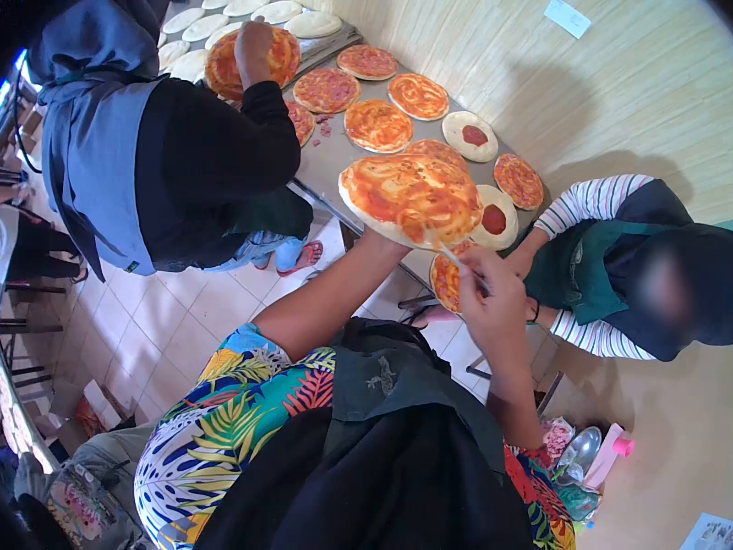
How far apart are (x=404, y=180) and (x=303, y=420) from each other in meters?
0.317

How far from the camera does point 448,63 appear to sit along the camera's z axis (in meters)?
0.690

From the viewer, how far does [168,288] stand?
1244 millimetres

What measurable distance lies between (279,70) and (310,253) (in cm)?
96.0

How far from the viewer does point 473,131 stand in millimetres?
775

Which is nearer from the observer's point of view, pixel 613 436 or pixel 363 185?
pixel 363 185

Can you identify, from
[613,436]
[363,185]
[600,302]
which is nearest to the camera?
[363,185]

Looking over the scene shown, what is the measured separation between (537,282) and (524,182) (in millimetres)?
333

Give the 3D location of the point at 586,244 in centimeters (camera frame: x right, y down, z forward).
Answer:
(47.4, -7.4, 47.3)

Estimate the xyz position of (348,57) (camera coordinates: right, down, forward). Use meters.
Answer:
(-0.075, -0.750, 0.756)

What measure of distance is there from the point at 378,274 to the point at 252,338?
174 millimetres

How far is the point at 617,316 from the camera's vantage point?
43.5 centimetres

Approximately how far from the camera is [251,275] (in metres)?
1.330

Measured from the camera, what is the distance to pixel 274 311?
344mm

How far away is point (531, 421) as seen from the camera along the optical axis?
0.938 ft

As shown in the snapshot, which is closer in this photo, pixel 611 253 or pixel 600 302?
pixel 611 253

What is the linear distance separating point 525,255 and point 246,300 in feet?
3.913

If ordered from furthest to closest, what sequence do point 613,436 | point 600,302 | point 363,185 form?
point 613,436 → point 600,302 → point 363,185

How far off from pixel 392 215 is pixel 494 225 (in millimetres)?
550

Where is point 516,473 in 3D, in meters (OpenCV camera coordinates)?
(0.144, 0.193, 0.194)

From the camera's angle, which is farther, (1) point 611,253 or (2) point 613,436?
(2) point 613,436

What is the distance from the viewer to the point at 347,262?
0.353 metres

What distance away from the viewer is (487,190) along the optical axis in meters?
0.751
